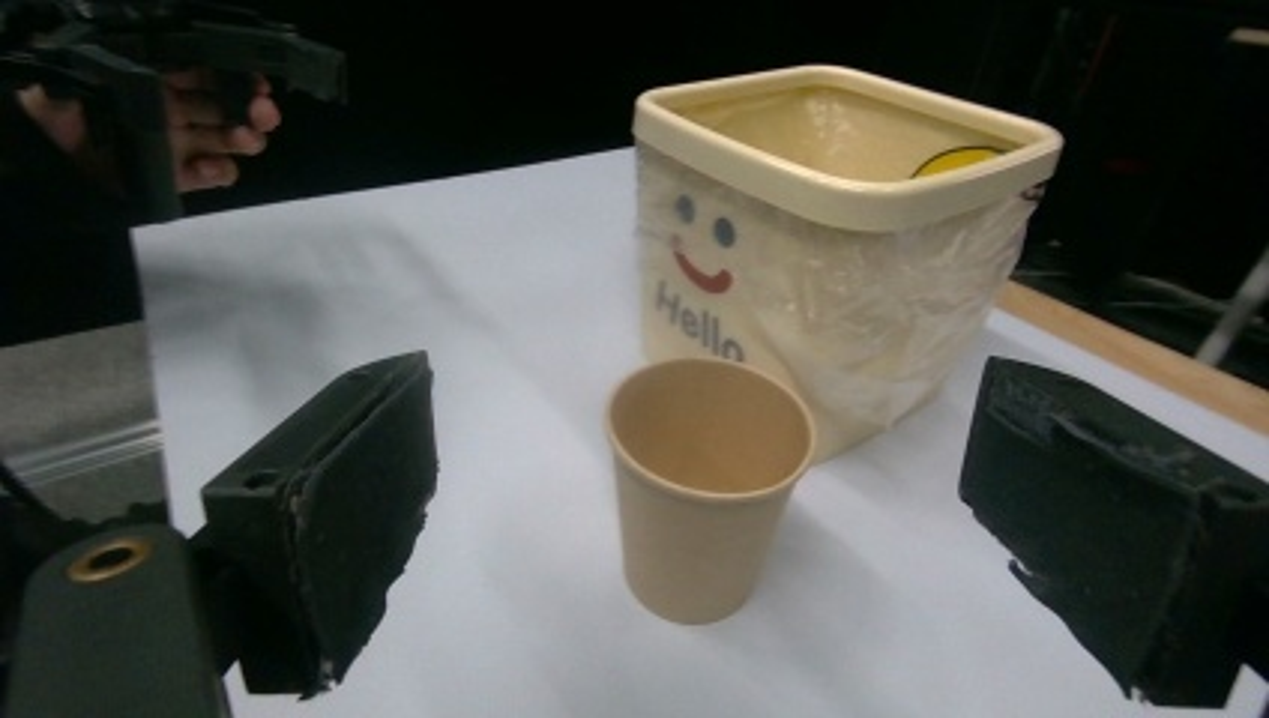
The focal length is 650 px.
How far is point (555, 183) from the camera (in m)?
0.61
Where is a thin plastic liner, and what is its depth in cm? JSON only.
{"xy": [848, 309], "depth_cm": 25.8}
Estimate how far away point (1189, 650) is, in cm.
6.2
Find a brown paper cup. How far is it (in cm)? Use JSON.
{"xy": [710, 429], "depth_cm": 26.8}
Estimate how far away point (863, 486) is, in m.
0.32
